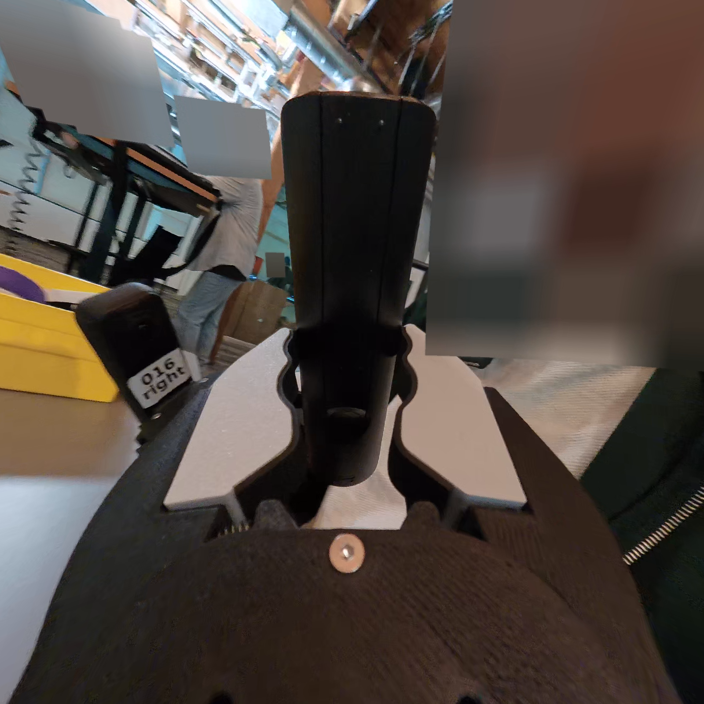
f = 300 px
In camera coordinates, the surface at column 660, row 681 has a depth of 0.04 m.
Along the camera's viewing axis, the surface at column 587, row 512 is 0.06 m out.
The distance between the lens and the surface at column 444, row 435 is 0.08 m.
Of the surface at column 388, row 91 and the surface at column 66, row 154, the lower depth value goes to the surface at column 66, row 154.
The camera is separated from the surface at column 204, row 189 by 1.52 m.
The camera is separated from the surface at column 234, row 46 by 3.14 m.
Taking depth into account, the surface at column 234, row 46 and the surface at column 444, row 435 are 4.67 m apart.
